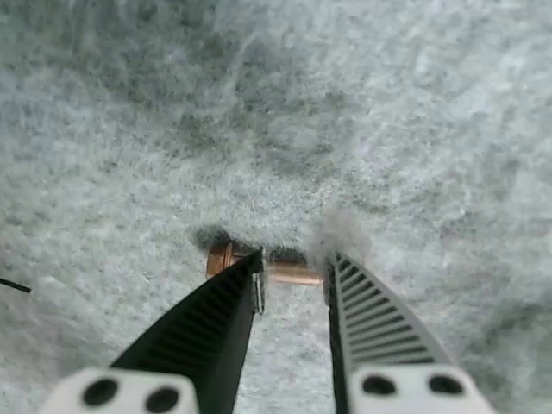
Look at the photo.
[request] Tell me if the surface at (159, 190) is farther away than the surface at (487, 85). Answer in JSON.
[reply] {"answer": true}
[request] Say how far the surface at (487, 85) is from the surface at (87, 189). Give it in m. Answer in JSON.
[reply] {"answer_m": 0.156}
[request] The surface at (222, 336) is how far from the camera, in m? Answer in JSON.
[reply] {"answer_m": 0.096}
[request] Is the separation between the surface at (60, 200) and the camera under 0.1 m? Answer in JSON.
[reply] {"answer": false}
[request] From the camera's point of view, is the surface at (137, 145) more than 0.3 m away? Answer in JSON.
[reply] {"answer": false}
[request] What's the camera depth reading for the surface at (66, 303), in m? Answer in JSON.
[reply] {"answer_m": 0.209}
